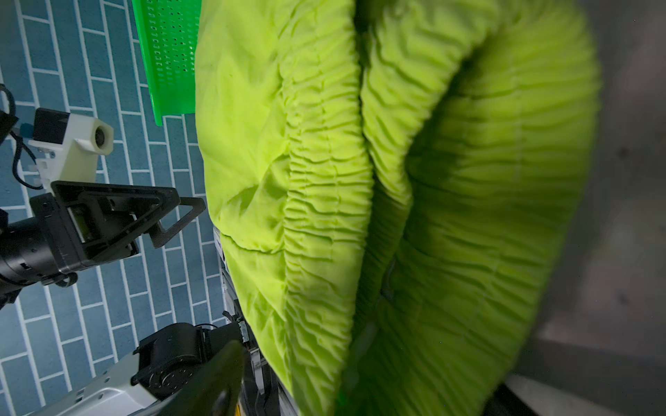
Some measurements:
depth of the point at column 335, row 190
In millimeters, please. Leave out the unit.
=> 73
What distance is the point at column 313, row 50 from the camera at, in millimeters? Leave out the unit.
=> 71
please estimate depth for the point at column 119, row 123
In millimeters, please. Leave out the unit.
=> 534
